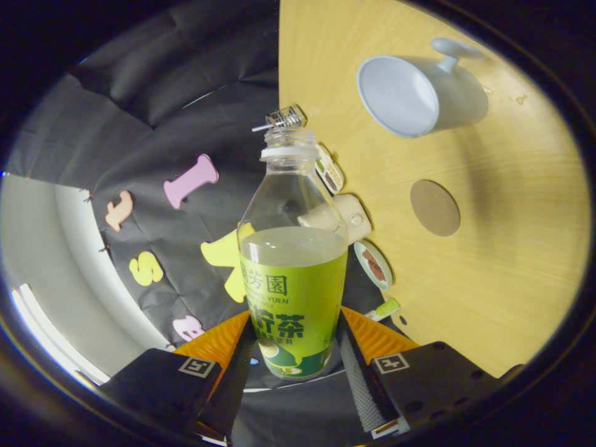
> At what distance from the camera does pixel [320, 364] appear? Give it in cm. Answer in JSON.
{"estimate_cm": 11.1}
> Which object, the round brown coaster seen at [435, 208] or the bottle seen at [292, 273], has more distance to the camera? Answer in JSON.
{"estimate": "round brown coaster"}
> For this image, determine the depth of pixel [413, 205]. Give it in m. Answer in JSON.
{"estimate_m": 0.357}
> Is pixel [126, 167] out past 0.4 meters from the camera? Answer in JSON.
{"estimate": true}
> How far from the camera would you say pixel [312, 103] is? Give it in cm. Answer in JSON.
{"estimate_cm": 46.5}
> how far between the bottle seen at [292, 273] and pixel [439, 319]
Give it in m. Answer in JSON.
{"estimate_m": 0.607}
